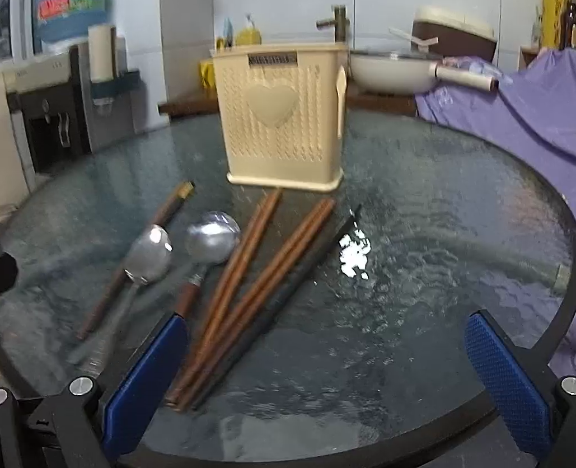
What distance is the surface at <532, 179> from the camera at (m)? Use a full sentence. The estimated depth of the surface at <532, 179> from the camera is 0.381 meters.
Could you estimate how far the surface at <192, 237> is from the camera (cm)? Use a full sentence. The distance between the lens and the surface at <192, 237> is 27.7 centimeters.
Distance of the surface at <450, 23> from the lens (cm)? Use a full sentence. The z-distance from the camera to the surface at <450, 23> is 86.7 centimeters.
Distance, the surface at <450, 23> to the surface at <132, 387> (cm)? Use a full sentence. In the real scene, the surface at <450, 23> and the surface at <132, 387> are separated by 120.0 centimeters, point to point.
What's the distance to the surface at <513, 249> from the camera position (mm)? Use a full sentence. The surface at <513, 249> sits 262 millimeters from the camera.
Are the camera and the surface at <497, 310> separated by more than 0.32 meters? nope
